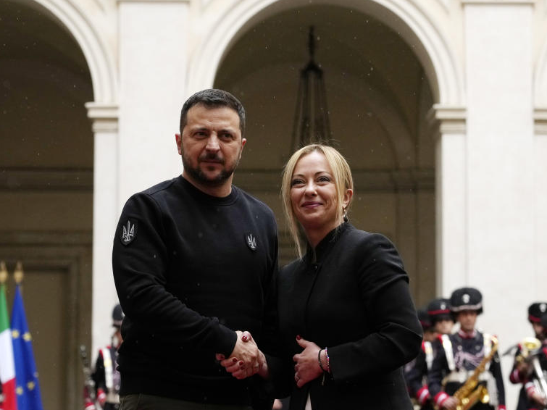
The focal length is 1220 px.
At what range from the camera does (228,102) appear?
433cm

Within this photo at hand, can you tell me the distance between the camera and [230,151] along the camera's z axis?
431 centimetres

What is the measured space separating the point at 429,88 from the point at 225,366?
15.5 meters

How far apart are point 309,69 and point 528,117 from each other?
384 centimetres

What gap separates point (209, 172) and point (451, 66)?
10.5 m

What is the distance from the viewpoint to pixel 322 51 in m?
19.6

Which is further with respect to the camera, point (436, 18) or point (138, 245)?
point (436, 18)

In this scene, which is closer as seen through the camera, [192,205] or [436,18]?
[192,205]

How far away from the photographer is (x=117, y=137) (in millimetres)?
14285

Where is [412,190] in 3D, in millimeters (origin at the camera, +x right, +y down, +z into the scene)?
(2292, -233, 20032)

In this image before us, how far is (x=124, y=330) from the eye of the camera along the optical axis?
429 centimetres

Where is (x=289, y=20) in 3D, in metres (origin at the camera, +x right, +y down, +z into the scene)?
(0.24, -2.78, 18.37)

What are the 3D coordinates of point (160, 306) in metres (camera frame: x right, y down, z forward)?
(-0.38, 0.34, 4.04)

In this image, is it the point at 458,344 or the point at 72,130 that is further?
the point at 72,130

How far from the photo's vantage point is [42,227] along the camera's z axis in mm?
19871

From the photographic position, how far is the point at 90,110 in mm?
14218

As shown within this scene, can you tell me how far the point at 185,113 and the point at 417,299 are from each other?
51.3 feet

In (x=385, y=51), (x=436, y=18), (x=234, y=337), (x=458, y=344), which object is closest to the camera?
(x=234, y=337)

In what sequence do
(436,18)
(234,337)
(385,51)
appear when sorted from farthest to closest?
(385,51) → (436,18) → (234,337)

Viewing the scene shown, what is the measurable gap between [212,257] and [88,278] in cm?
1593

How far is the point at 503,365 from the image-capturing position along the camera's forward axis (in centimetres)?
1401

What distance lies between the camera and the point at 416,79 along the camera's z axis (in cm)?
1953

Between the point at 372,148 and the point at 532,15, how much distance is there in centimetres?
611
